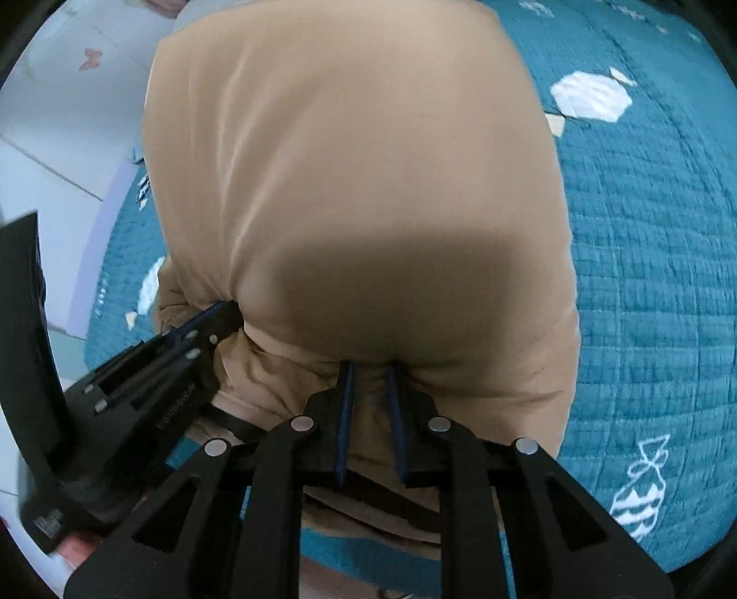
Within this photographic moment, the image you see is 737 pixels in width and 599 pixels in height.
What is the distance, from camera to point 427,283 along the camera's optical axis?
0.078 metres

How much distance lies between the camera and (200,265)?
0.130 metres

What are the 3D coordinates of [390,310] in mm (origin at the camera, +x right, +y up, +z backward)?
(7, -3, -87)

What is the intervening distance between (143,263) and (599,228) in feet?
1.706

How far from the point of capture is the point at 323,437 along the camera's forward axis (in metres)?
0.072

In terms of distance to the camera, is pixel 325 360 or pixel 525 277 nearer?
pixel 525 277

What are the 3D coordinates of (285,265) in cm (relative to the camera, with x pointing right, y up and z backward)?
(-2.8, 1.2, -9.2)

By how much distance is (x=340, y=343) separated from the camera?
0.347 ft

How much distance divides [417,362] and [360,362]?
0.024 meters

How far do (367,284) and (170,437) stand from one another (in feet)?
0.321

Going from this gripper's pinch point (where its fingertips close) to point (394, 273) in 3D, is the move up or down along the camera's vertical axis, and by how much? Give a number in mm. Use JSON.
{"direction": "up", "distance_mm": 44}

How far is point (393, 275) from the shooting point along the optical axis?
0.263 ft

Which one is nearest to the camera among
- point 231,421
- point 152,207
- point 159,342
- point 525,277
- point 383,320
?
point 525,277

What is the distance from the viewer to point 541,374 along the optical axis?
0.083 metres

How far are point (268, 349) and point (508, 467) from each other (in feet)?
0.367

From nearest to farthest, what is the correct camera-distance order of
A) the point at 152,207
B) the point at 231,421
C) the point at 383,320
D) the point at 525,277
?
the point at 525,277 → the point at 383,320 → the point at 231,421 → the point at 152,207

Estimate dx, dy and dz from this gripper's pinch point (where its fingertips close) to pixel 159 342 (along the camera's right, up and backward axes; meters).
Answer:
(-0.125, 0.012, -0.004)

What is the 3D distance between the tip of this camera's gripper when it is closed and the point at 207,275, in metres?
0.101

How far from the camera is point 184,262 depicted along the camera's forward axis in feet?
0.439

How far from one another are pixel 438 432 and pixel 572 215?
0.143m

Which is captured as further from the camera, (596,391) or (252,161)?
(596,391)

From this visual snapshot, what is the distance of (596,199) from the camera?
122mm

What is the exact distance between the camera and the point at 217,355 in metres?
0.130

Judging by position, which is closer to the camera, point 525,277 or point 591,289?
point 525,277

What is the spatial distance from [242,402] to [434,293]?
0.330 ft

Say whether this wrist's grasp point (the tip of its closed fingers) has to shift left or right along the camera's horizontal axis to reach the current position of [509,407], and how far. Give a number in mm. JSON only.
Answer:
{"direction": "right", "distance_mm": 49}

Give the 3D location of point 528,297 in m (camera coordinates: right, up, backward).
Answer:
(0.045, 0.001, -0.072)
